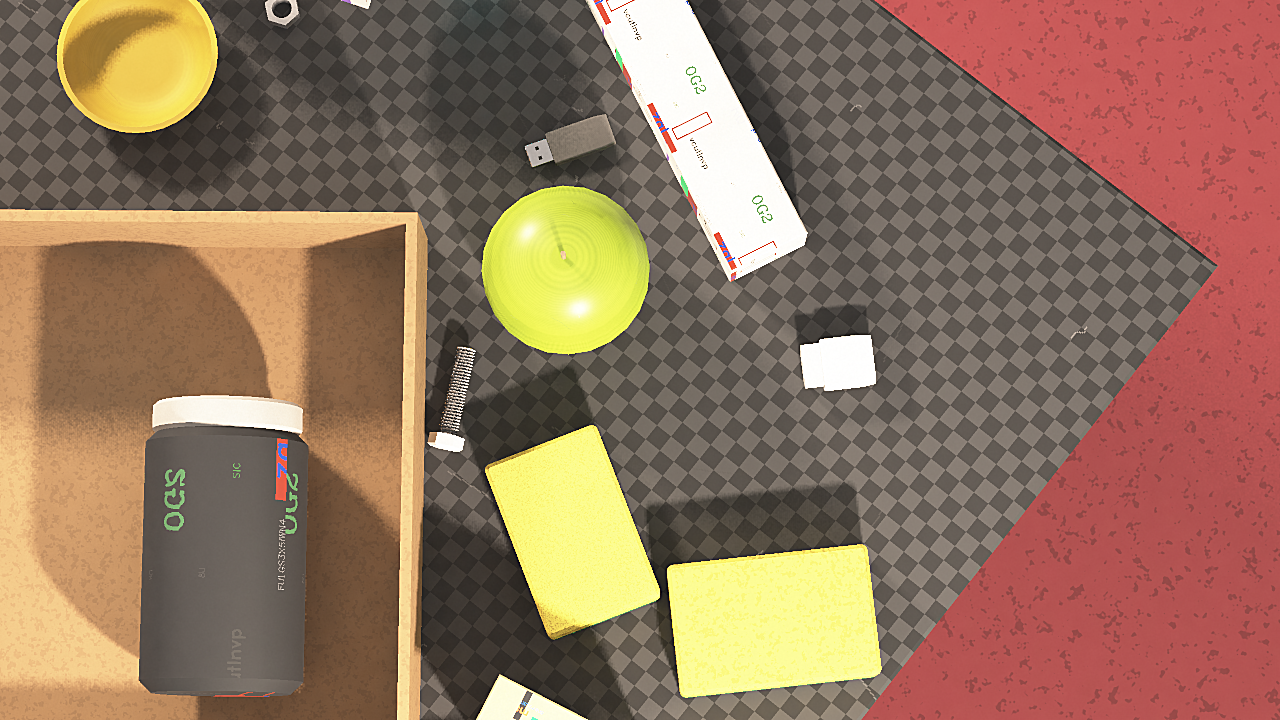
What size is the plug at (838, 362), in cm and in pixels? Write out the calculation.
Physical size ≈ 3.6 cm
Edges: (802, 367), (873, 359)
Size in the image = √((873 - 802)² + (367 - 359)²) = 71 px
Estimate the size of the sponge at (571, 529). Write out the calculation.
Physical size ≈ 9.3 cm
Edges: (539, 445), (606, 619)
Size in the image = √((606 - 539)² + (619 - 445)²) = 186 px
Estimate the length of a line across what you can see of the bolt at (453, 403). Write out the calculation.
Physical size ≈ 5.3 cm
Edges: (444, 449), (466, 347)
Size in the image = √((466 - 444)² + (449 - 347)²) = 104 px
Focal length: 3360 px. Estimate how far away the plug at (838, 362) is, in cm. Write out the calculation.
Distance from the camera = focal length · physical size / size in the image = 3360 · 3.6 / 71 = 170.4 cm
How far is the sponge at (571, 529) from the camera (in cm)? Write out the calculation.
Distance from the camera = focal length · physical size / size in the image = 3360 · 9.3 / 186 = 168.0 cm
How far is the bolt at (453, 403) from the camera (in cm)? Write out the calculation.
Distance from the camera = focal length · physical size / size in the image = 3360 · 5.3 / 104 = 171.2 cm
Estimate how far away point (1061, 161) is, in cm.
173.2
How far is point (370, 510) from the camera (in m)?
1.71
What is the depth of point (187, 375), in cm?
171.6
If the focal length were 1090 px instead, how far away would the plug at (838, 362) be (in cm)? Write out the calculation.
Distance from the camera = focal length · physical size / size in the image = 1090 · 3.6 / 71 = 55.3 cm
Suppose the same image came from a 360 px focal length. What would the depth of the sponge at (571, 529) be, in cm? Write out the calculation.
Distance from the camera = focal length · physical size / size in the image = 360 · 9.3 / 186 = 18.0 cm
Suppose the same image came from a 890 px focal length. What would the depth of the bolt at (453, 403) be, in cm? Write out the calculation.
Distance from the camera = focal length · physical size / size in the image = 890 · 5.3 / 104 = 45.4 cm
